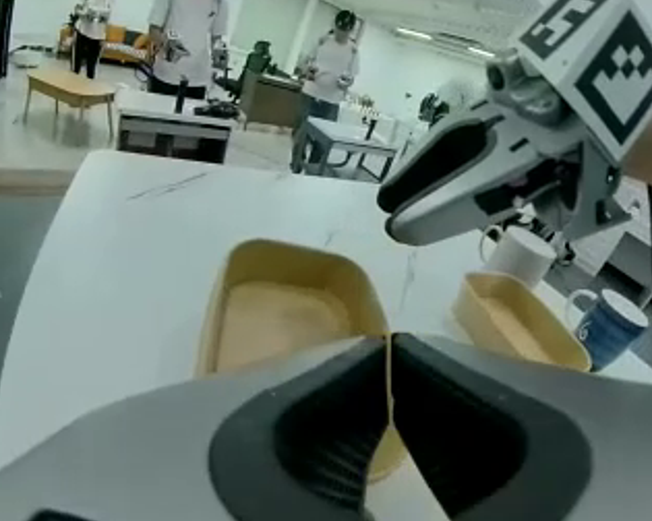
Question: Check if the point at [593, 251] is closer to camera than the white mug @ [520, 259].
a: No
b: Yes
Answer: a

Question: From this vantage point, how far off is the point at [388, 65]?
a: 1.243 m
b: 2.406 m
c: 4.660 m
Answer: c

Question: I'm checking: the point at [197, 244] further than 0.1 m from the camera?
a: Yes
b: No
Answer: a

Question: Estimate the distance between the camera and the point at [619, 133].
a: 0.067 m
b: 0.103 m
Answer: b

Question: I'd like to know which is nearer the camera: the point at [137, 257] or the point at [644, 238].
a: the point at [644, 238]
b: the point at [137, 257]
Answer: b

